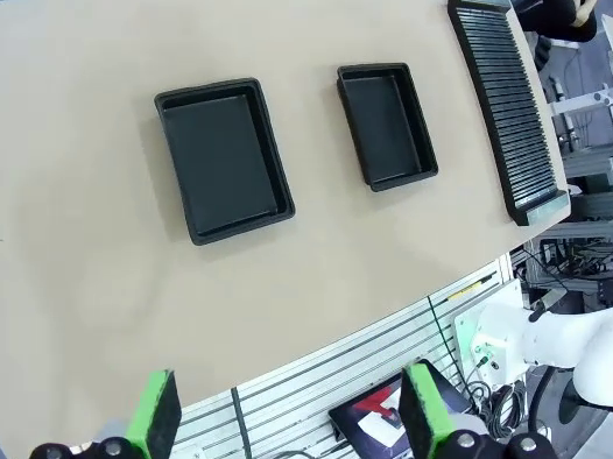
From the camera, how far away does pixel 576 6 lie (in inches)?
64.08

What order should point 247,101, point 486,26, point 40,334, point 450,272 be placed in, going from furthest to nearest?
point 486,26 → point 450,272 → point 247,101 → point 40,334

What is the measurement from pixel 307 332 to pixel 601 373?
1.692 feet

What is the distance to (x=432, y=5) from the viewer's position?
0.708 meters

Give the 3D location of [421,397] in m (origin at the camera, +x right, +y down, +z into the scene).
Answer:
(0.035, 0.050, 0.116)

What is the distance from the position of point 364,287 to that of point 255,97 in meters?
0.312

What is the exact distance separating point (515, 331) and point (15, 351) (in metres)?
0.896

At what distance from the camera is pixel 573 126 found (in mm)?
2493

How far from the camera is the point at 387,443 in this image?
0.673 metres

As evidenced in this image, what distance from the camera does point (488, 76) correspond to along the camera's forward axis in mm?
733

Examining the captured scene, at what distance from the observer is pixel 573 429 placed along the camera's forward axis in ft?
8.690

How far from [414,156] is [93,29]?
0.517 meters

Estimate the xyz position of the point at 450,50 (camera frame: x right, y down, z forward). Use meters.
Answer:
(0.276, -0.342, 0.719)

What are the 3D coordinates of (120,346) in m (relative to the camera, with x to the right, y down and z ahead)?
(-0.228, 0.143, 0.465)

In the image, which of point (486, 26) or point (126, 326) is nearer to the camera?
point (126, 326)

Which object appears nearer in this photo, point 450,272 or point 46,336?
point 46,336

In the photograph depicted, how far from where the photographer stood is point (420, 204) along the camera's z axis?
66.7 centimetres

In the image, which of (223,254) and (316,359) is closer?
(223,254)

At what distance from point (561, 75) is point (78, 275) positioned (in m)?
3.135

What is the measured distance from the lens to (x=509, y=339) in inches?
31.74

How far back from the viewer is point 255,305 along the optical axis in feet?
1.783

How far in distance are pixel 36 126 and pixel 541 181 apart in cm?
89.8

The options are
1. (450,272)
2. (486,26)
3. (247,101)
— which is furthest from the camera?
(486,26)
